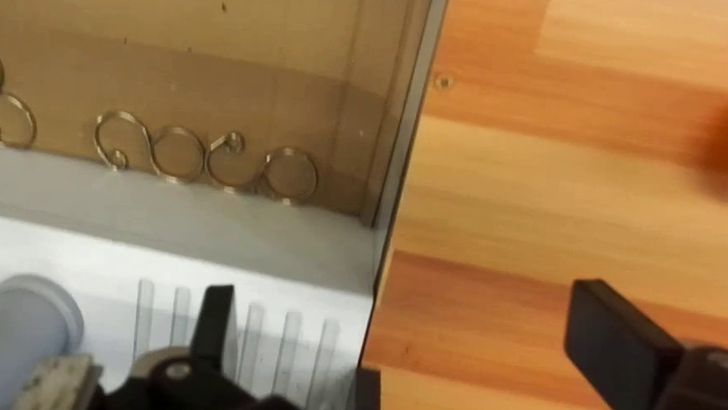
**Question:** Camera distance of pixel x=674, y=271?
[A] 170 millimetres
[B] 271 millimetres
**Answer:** [B] 271 millimetres

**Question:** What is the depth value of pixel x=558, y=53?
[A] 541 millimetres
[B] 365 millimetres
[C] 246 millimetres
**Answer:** [C] 246 millimetres

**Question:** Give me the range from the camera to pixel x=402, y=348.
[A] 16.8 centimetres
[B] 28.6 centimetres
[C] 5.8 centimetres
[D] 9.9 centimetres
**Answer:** [B] 28.6 centimetres

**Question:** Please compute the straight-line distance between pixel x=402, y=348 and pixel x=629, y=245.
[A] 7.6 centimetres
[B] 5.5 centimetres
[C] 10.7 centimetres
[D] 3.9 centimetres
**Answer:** [C] 10.7 centimetres

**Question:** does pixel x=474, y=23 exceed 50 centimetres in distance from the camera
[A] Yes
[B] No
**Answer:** [B] No

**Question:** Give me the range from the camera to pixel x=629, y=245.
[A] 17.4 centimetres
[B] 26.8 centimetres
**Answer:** [B] 26.8 centimetres

